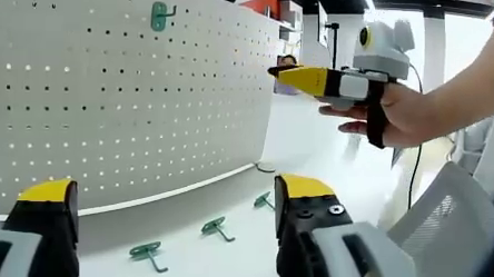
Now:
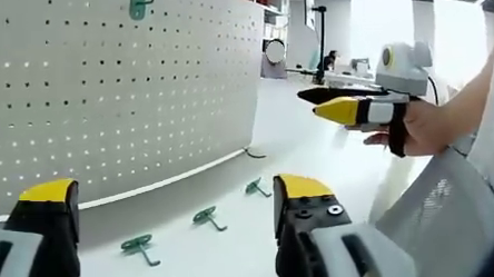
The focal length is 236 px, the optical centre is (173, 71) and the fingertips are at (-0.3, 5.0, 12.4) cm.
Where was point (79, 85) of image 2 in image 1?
[98, 91]
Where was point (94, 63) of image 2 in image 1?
[113, 72]
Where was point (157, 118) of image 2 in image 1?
[172, 129]
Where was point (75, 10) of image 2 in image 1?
[96, 18]
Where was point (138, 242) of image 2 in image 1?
[147, 249]
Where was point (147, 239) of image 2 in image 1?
[156, 246]
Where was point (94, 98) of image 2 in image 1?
[112, 105]
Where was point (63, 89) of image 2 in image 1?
[83, 95]
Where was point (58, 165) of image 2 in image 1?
[72, 169]
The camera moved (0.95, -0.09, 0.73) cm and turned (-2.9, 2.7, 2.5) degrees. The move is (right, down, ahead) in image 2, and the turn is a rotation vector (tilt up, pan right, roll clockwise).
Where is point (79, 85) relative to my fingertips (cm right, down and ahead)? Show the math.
Same point in image 1: (98, 91)
Lens distortion: small
Corrected for the turn = (98, 91) rotated by (2.9, -2.7, -2.5) degrees = (87, 83)
Parallax in x = 87 - 79 = 8 px, too small to triangulate
Depth by eye ≈ 29.6 cm
Right of the camera ≈ -12.6 cm
Down from the camera ≈ 1.7 cm
From the fingertips = (right, down, depth) - fingertips = (-12.6, 1.7, 29.6) - (-0.3, 5.0, 12.4) = (-12.3, -3.3, 17.2) cm
If I closed now, would that point be between the fingertips? no
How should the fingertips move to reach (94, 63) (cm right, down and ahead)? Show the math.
Same point in image 1: (113, 72)
Lens distortion: small
Corrected for the turn = (113, 72) rotated by (2.9, -2.7, -2.5) degrees = (101, 63)
Parallax in x = 101 - 94 = 7 px, too small to triangulate
Depth by eye ≈ 30.5 cm
Right of the camera ≈ -10.8 cm
Down from the camera ≈ -1.1 cm
From the fingertips = (right, down, depth) - fingertips = (-10.8, -1.1, 30.5) - (-0.3, 5.0, 12.4) = (-10.5, -6.1, 18.1) cm
If I closed now, would that point be between the fingertips? no
